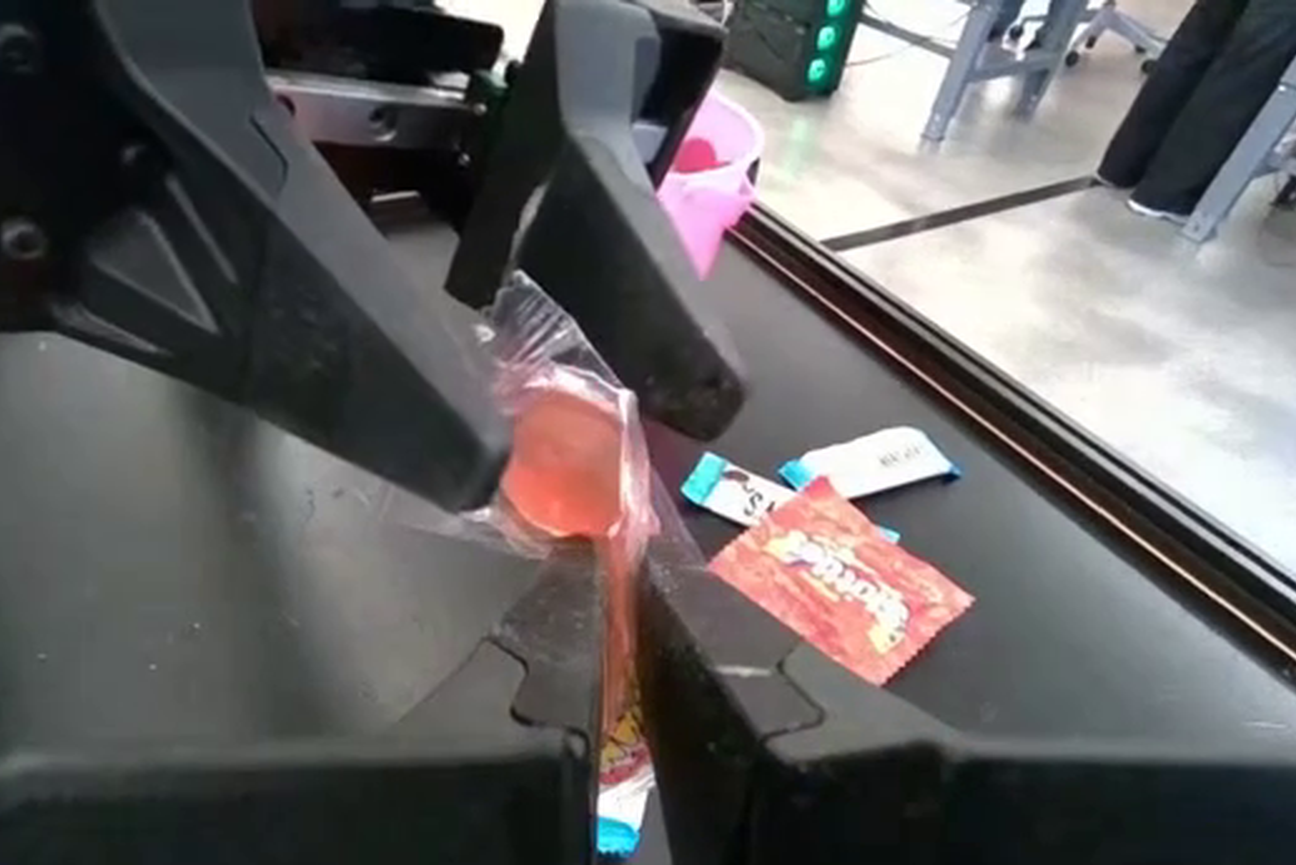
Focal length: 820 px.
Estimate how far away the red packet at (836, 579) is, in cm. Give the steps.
Actual span ≈ 8.2 cm
Opposite edges: (762, 519), (920, 647)
Apparent span = √((920 - 762)² + (647 - 519)²) = 203 px
Distance from the camera = focal length · actual span / apparent span = 820 · 8.2 / 203 = 33.1 cm
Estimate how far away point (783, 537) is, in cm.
36.2
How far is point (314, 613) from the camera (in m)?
0.331
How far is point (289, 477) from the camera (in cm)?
38.5
